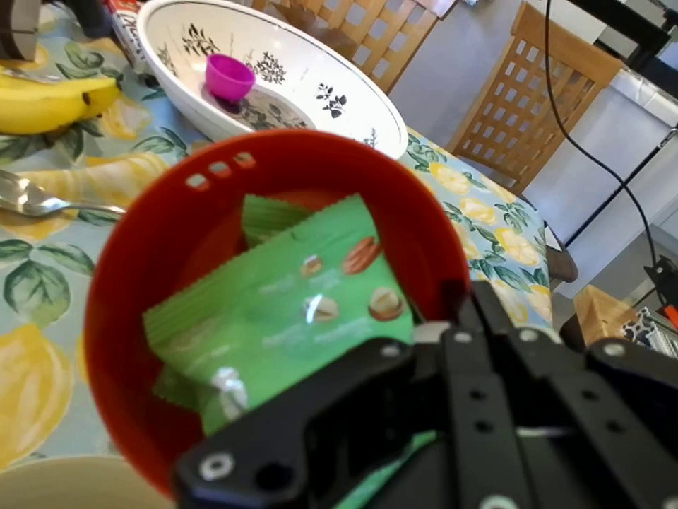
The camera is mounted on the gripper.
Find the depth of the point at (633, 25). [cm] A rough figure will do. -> 58
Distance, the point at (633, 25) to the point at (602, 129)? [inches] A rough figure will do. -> 57
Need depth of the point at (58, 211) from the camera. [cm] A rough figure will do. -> 41
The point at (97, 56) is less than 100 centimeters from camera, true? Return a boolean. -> True
